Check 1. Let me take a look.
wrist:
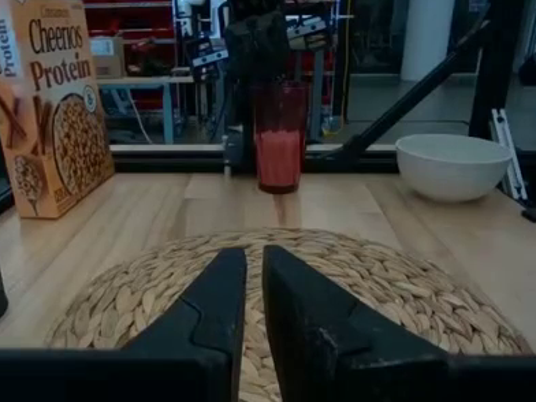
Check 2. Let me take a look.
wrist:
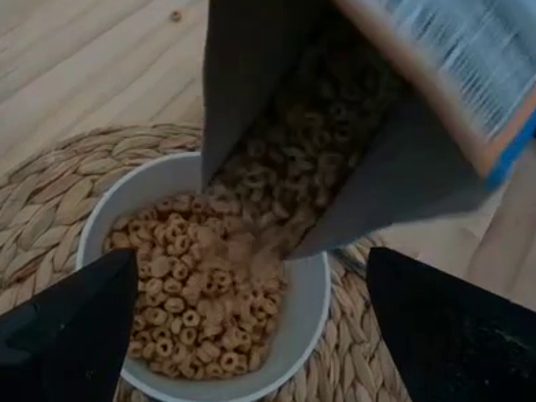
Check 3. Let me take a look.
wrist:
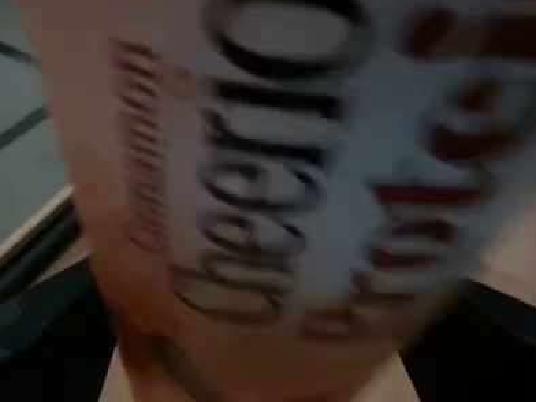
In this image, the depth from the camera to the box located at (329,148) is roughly 5.0 cm.
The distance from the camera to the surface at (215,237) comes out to 6.0 cm.
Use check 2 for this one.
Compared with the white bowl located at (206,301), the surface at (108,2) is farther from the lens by 14.1 cm.
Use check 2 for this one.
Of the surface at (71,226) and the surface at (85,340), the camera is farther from the surface at (71,226).
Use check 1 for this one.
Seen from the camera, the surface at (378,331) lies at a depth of 6.7 cm.
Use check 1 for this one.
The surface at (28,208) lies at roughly 56.8 cm from the camera.
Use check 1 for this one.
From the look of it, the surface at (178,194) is 66.5 cm from the camera.
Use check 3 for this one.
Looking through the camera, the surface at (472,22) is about 4.2 cm away.
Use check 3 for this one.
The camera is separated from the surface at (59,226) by 28.9 cm.
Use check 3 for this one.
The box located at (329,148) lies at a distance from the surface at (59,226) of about 28.2 cm.
